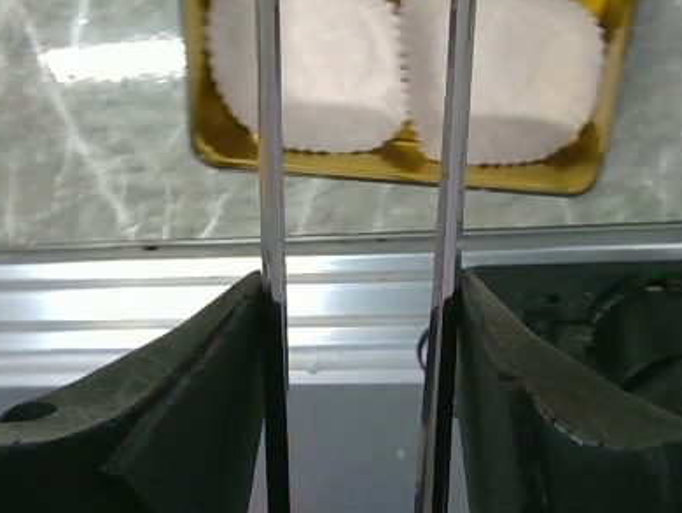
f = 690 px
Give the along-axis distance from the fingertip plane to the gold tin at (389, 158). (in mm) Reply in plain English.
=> In the pointing direction, the distance still to close between the jaws and the gold tin at (389, 158) is 134mm.
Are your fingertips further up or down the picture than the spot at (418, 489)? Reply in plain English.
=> The fingertips are further up in the picture.
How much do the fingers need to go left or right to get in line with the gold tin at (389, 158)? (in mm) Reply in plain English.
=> To line the gripper up with the gold tin at (389, 158), it needs to move 6mm to the right.
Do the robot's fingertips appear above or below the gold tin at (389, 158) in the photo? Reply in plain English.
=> The robot's fingertips appear below the gold tin at (389, 158) in the photo.
